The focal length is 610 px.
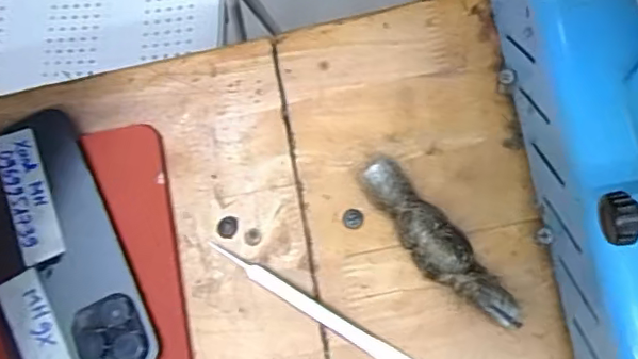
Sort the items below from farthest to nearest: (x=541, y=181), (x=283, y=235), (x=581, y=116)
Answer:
(x=283, y=235)
(x=541, y=181)
(x=581, y=116)

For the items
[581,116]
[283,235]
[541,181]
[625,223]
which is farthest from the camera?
[283,235]

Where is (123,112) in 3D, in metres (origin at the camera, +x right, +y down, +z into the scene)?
(-0.117, -0.040, 0.366)

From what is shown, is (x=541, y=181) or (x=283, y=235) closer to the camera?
(x=541, y=181)

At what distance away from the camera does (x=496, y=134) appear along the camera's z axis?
0.344m

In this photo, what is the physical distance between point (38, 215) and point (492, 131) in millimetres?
259

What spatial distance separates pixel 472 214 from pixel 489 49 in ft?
0.322

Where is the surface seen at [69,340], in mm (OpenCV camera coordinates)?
(-132, 85, 325)

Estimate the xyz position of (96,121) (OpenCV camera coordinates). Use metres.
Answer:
(-0.132, -0.034, 0.363)

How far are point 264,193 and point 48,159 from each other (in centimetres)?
12.6

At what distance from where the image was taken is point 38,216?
0.342m

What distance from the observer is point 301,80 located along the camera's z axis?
1.185ft

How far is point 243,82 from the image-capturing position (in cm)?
36.5

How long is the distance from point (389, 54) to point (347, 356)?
0.173m

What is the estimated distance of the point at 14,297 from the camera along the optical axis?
33.0cm

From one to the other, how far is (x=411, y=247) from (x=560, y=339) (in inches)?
3.52

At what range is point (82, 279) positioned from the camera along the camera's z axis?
1.094ft

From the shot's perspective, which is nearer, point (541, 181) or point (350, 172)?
point (541, 181)

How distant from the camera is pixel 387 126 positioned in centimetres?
35.1

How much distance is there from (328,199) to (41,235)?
16.1 cm

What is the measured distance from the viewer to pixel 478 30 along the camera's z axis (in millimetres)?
357

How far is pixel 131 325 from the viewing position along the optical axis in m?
0.325

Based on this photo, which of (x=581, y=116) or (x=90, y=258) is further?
(x=90, y=258)
